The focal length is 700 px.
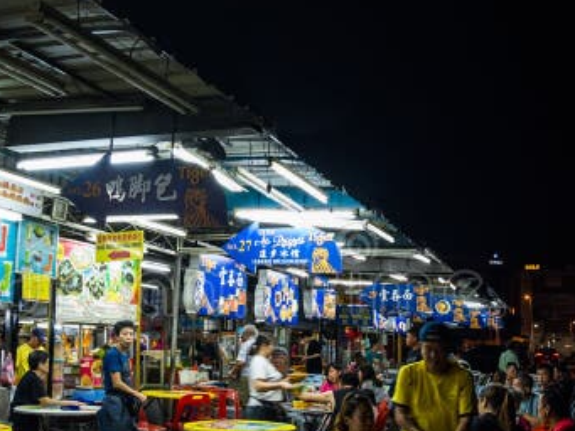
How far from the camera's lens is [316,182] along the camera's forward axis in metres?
13.9

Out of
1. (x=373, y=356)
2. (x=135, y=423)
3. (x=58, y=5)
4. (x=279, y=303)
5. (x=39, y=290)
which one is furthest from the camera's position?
(x=373, y=356)

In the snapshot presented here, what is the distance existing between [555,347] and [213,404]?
2613 inches

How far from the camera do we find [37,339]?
1084 cm

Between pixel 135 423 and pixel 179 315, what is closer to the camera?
pixel 135 423

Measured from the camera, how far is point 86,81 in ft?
29.3

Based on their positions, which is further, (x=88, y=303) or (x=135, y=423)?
(x=88, y=303)

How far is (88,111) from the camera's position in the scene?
9.60 metres

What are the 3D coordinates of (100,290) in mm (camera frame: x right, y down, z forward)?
(-3519, 1419, 12964)

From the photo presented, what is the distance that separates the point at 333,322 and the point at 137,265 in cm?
1403

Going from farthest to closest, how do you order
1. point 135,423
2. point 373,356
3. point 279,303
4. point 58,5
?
point 373,356 > point 279,303 > point 135,423 > point 58,5

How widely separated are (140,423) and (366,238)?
1266 centimetres

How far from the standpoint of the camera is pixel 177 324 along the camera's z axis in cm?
1616

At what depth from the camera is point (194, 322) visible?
17.9m

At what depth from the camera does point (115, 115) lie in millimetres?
9798

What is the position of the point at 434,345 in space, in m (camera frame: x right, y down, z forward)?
(1.21, 1.10, 5.86)

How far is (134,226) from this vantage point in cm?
1301

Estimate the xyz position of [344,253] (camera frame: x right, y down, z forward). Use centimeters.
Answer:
(167, 117, 2109)

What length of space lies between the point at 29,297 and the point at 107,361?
320cm

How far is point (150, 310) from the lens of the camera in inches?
658

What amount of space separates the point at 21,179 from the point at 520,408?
8.20 m

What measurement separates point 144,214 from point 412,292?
15729mm

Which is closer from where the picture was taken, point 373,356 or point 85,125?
point 85,125
